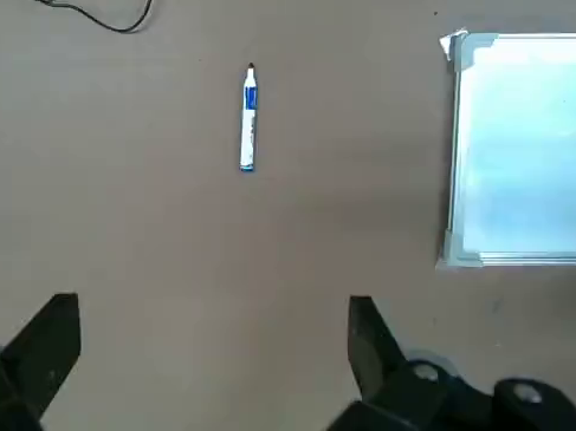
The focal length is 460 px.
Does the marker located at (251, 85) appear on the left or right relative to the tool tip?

Right.

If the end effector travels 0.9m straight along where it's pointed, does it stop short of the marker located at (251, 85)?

Nope.

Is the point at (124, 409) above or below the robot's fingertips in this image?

Below.

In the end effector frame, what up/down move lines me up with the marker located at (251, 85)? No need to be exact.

Up 0.08m.

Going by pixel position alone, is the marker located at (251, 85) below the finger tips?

Nope.

